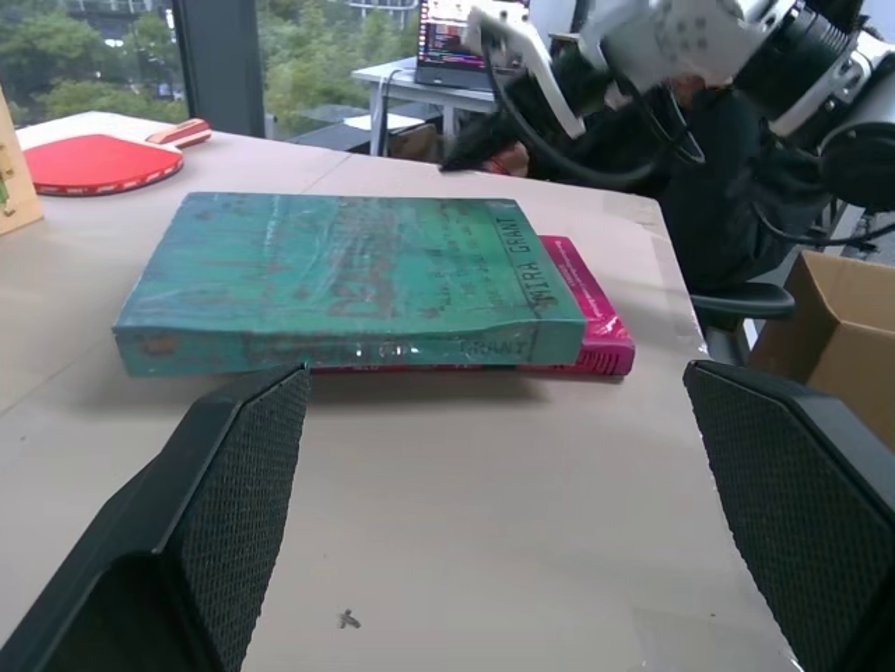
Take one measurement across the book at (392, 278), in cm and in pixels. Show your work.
Actual span ~ 24.0 cm
Edge pixels: (136, 285), (560, 274)
Apparent span = sqrt((560 - 136)**2 + (285 - 274)**2) = 424 px
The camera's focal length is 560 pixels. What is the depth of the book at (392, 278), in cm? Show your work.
Depth = focal length * actual span / apparent span = 560 * 24.0 / 424 = 31.7 cm
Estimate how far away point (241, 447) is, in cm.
7.1
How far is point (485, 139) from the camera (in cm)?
41.8
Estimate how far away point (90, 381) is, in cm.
29.8
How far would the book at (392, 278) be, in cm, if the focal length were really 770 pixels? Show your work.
Depth = focal length * actual span / apparent span = 770 * 24.0 / 424 = 43.6 cm
